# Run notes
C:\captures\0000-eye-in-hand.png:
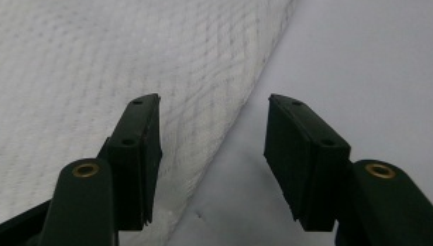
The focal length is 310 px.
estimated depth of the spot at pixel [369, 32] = 158 millimeters
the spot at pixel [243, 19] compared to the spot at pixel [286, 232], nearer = the spot at pixel [286, 232]
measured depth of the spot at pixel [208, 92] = 129 millimeters
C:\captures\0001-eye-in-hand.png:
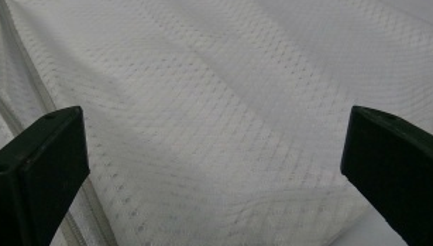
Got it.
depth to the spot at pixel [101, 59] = 204 millimeters
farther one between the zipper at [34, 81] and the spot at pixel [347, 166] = the zipper at [34, 81]
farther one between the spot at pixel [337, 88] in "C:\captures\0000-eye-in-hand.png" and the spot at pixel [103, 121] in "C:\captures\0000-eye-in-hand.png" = the spot at pixel [337, 88] in "C:\captures\0000-eye-in-hand.png"
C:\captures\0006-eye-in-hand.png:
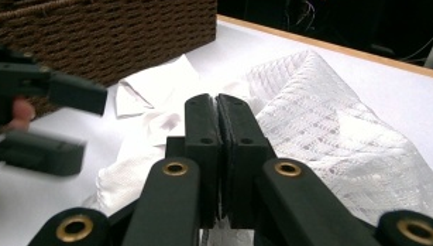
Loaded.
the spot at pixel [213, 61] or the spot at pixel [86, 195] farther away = the spot at pixel [213, 61]
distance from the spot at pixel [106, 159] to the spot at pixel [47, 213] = 70 millimeters
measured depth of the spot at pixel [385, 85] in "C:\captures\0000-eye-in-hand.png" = 142 millimeters
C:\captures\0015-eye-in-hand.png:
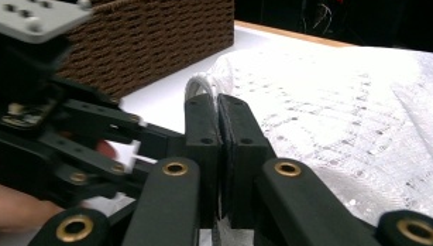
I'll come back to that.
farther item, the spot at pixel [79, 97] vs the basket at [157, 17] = the basket at [157, 17]
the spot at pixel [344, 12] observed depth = 1799 millimeters
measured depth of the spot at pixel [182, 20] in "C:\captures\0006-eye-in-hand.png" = 438 millimeters
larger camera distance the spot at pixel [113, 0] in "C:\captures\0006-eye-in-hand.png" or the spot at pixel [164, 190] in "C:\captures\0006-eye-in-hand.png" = the spot at pixel [113, 0] in "C:\captures\0006-eye-in-hand.png"
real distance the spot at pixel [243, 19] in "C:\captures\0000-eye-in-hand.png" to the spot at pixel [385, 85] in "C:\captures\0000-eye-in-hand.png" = 71 millimeters
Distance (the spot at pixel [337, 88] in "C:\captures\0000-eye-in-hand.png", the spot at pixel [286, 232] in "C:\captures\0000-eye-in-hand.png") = 67 millimeters
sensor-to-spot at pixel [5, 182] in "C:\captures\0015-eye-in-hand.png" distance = 150 millimeters
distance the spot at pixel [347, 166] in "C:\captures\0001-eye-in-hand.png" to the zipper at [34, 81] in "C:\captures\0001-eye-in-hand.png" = 176 millimeters
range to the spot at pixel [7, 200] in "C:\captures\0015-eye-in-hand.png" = 160 millimeters
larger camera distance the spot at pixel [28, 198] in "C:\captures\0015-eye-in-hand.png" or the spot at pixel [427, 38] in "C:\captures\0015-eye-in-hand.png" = the spot at pixel [427, 38] in "C:\captures\0015-eye-in-hand.png"
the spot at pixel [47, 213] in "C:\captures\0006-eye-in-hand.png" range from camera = 238 millimeters
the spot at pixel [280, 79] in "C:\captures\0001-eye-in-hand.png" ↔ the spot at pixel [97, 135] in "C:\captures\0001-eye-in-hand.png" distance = 122 millimeters
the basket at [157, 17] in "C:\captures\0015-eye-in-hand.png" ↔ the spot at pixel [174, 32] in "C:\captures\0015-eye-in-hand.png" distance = 38 millimeters
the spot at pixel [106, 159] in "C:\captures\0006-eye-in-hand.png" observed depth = 287 millimeters
